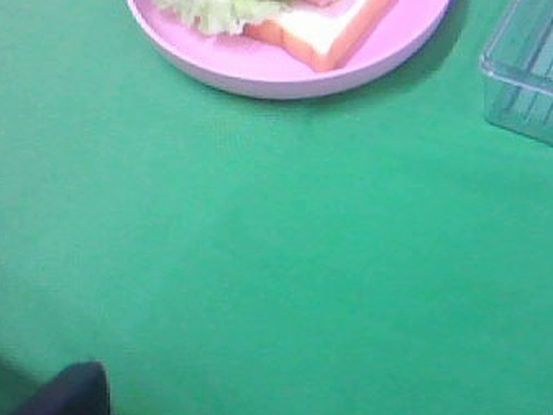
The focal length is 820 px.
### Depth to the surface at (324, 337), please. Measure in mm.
386 millimetres

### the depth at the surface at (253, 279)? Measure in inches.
16.0 inches

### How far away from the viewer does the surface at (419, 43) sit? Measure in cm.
46.0 centimetres

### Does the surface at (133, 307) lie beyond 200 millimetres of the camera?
Yes

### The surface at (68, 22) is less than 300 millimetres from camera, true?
No

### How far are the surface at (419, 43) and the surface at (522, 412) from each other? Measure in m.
0.212 metres

